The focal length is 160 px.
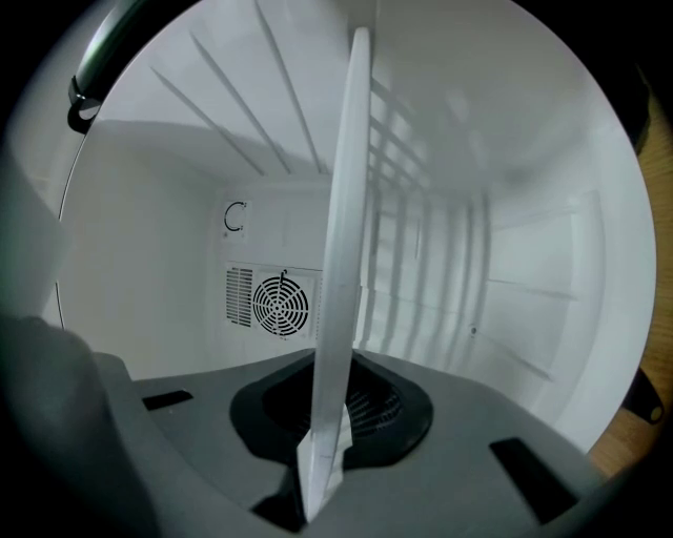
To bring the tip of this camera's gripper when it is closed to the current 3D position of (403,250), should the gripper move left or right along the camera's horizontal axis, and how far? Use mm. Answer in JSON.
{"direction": "right", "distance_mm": 87}

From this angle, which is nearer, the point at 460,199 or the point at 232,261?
the point at 460,199

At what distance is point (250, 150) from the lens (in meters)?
0.14

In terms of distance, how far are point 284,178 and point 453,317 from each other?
0.29 meters

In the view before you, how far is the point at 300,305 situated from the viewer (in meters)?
0.20

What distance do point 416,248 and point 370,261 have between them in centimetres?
6.1

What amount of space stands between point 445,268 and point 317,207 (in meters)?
0.18

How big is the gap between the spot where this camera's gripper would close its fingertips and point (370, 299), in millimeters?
102

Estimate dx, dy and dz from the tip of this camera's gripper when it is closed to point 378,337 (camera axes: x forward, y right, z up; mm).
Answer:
(91, 59, -37)

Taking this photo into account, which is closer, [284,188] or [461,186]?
[461,186]

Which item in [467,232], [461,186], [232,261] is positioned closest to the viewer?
[461,186]

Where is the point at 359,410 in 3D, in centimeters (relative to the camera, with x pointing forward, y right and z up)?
(7.9, 1.3, -8.7)

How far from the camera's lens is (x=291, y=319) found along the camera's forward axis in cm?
19.8

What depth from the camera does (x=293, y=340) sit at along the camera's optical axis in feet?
0.66

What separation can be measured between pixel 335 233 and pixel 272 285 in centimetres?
15.9

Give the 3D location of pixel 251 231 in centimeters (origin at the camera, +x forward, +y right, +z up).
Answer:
(20.2, -12.1, 5.3)

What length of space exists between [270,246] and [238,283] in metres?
0.07

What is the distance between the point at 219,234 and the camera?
0.21 m

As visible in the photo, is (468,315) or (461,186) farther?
(468,315)

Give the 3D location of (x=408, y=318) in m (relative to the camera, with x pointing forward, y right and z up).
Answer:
(0.193, 0.091, -0.064)

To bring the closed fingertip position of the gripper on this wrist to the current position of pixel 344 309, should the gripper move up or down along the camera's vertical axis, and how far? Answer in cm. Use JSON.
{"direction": "up", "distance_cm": 3.5}

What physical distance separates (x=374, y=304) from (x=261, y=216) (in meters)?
0.19

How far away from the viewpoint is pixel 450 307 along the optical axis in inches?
7.29

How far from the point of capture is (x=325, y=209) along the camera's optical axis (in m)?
0.19

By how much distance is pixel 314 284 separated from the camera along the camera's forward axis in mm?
196

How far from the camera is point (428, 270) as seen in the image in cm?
18.6

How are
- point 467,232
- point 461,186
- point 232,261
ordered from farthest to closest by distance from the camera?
point 232,261 > point 467,232 > point 461,186
